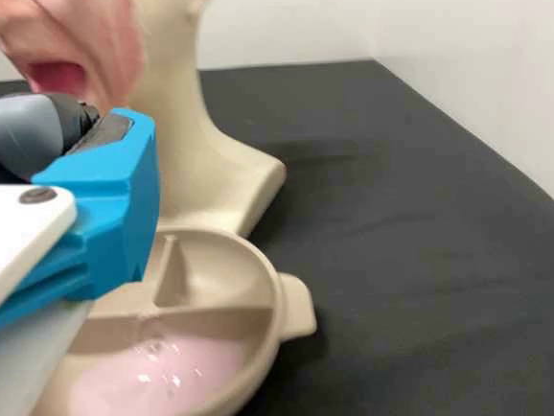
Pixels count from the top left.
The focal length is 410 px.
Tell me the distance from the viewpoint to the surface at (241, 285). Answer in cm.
Roughly 30.7 cm from the viewpoint.
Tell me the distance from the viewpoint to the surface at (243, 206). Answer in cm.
Roughly 36.8 cm from the viewpoint.
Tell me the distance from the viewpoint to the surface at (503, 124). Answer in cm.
Roughly 50.4 cm from the viewpoint.
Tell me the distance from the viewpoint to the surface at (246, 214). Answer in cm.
Roughly 36.9 cm from the viewpoint.
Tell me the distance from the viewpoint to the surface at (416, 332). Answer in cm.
Roughly 30.6 cm from the viewpoint.
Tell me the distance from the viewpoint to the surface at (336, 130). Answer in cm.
Roughly 59.9 cm from the viewpoint.
